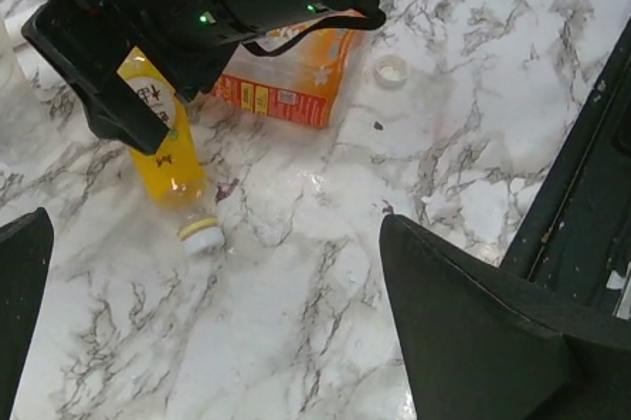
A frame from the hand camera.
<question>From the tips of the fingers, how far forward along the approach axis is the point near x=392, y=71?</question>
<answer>Still 30.9 cm.</answer>
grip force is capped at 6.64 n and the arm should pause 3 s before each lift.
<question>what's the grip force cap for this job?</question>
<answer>6.64 n</answer>
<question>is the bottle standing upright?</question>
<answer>no, it's lying on its side.</answer>
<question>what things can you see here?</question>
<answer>a bottle, an orange package, a small whitish ring, black robot parts</answer>
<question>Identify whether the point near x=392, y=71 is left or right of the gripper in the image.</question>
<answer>Right, judging by the image.</answer>
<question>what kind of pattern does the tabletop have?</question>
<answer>white marble with grey veins</answer>
